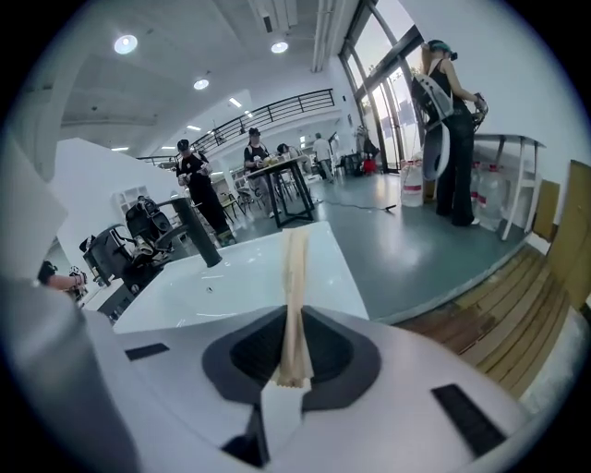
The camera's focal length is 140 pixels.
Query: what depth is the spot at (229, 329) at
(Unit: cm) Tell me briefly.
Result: Seen from the camera, the spot at (229, 329) lies at a depth of 6.4 cm.
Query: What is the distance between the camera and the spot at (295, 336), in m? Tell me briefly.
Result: Seen from the camera, the spot at (295, 336) lies at a depth of 0.097 m.
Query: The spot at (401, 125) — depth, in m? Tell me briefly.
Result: The spot at (401, 125) is at a depth of 2.150 m.
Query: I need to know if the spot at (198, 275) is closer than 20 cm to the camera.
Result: No.
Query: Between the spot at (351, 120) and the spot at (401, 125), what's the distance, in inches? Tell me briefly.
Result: The straight-line distance between the spot at (351, 120) and the spot at (401, 125) is 86.4 in.
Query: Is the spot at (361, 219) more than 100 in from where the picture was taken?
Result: No.
